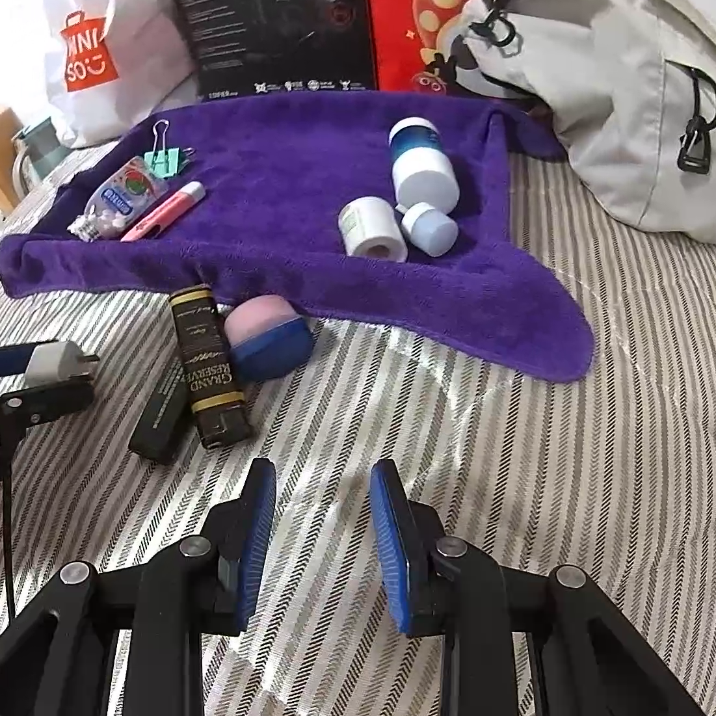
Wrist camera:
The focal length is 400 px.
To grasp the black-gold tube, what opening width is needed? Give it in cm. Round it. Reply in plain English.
It measures about 2 cm.
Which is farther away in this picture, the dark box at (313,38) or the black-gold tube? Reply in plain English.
It's the dark box.
